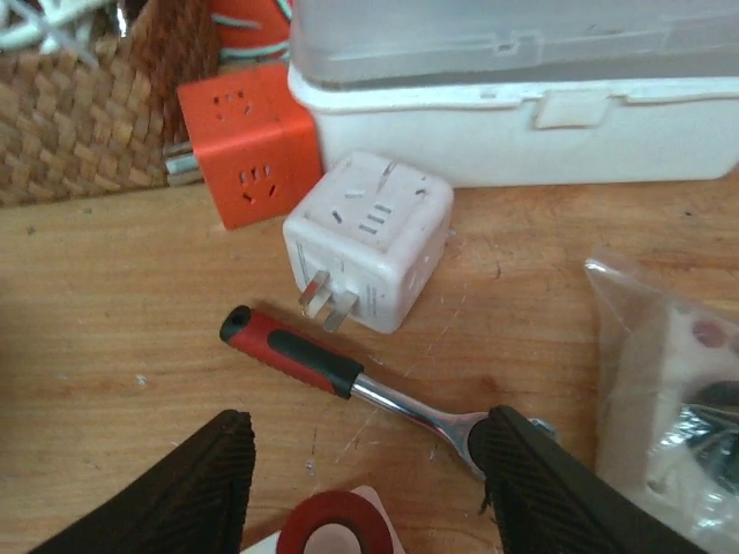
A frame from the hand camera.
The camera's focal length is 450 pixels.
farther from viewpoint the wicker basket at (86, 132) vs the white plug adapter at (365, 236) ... the wicker basket
